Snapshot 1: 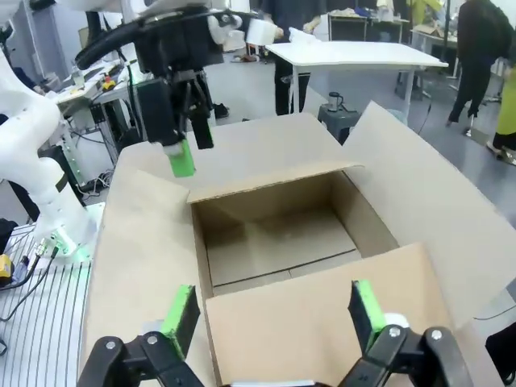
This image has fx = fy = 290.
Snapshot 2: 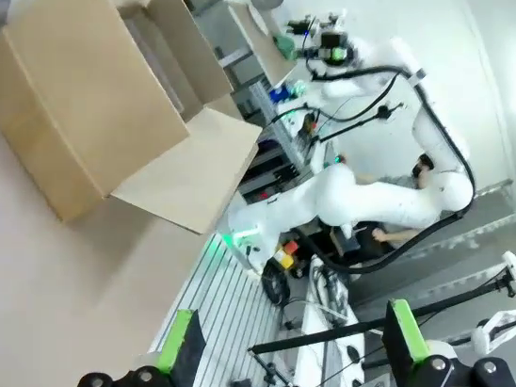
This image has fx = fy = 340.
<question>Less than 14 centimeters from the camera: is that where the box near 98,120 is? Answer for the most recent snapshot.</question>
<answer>No</answer>
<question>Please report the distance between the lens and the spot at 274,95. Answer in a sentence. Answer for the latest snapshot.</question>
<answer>The spot at 274,95 sits 200.2 centimeters from the camera.</answer>
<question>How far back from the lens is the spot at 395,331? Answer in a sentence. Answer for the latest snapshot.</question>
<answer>The range from the camera to the spot at 395,331 is 11.7 centimeters.</answer>
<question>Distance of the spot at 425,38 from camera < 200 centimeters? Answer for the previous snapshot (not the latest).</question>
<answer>No</answer>
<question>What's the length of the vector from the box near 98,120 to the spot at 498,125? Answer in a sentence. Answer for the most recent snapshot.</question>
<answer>Measured point to point, the box near 98,120 and the spot at 498,125 are 393.6 centimeters apart.</answer>
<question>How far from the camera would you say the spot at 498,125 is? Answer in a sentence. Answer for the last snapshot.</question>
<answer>The scene depth at the spot at 498,125 is 303.5 centimeters.</answer>
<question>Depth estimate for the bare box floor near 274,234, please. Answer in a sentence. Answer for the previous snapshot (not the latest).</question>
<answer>Measured from the camera, the bare box floor near 274,234 is 50.7 centimeters away.</answer>
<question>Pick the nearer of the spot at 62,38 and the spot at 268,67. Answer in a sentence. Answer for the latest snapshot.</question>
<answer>Depth-wise, of the spot at 62,38 and the spot at 268,67, the nearer is the spot at 62,38.</answer>
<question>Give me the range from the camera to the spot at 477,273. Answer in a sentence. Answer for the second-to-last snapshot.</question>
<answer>The camera is separated from the spot at 477,273 by 23.2 centimeters.</answer>
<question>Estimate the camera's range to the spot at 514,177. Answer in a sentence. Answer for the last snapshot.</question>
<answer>From where the picture was taken, the spot at 514,177 is about 315.4 centimeters away.</answer>
